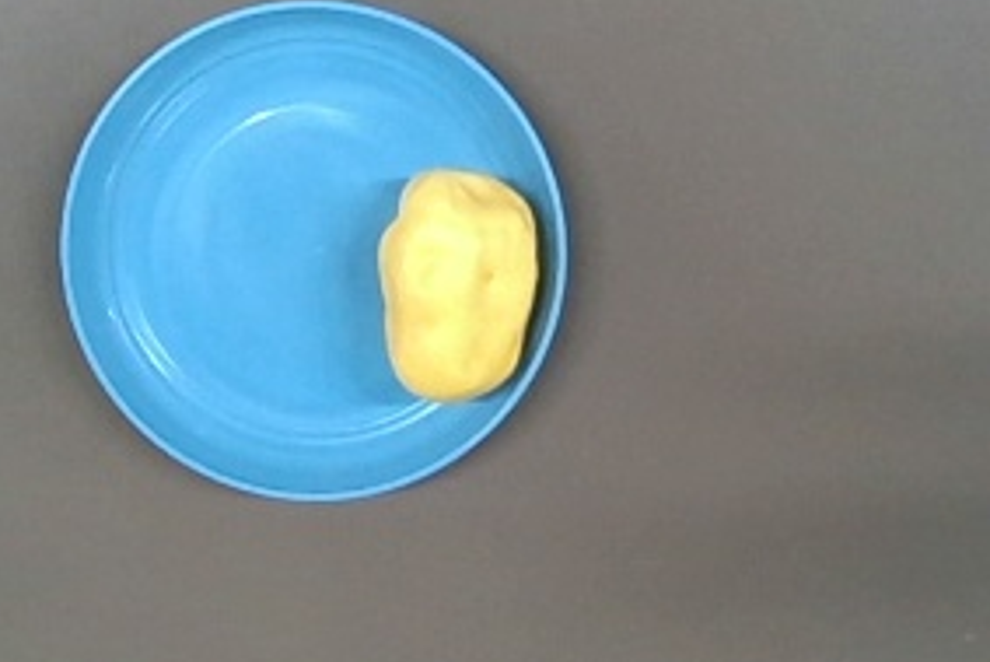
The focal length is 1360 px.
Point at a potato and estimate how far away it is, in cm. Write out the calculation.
Pixel: (460, 285)
Edge pixels: (460, 173), (460, 401)
Span in the image = 401 − 173 = 228 px
Physical span ≈ 8.7 cm
Depth = focal length × physical span / span in the image = 1360 × 8.7 / 228 = 51.9 cm
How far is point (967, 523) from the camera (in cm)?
57.2
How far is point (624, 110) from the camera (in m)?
0.548
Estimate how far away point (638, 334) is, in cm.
56.2
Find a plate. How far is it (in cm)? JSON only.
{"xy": [194, 267], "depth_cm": 55.4}
